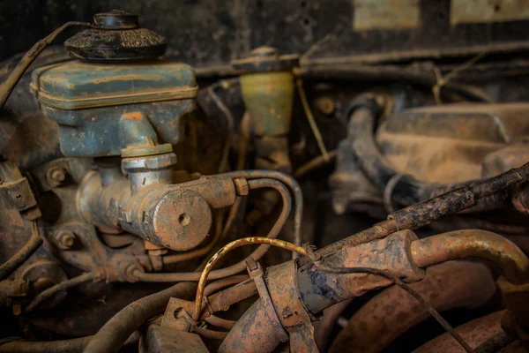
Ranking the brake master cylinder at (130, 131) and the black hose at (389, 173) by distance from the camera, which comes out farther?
The black hose
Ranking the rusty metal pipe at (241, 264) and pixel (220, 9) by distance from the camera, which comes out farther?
Pixel (220, 9)
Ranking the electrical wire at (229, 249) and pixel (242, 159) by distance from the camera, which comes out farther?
Pixel (242, 159)
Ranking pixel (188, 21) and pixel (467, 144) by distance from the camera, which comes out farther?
Pixel (188, 21)
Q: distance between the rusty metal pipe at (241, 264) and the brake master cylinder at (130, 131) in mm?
Roughly 137 millimeters
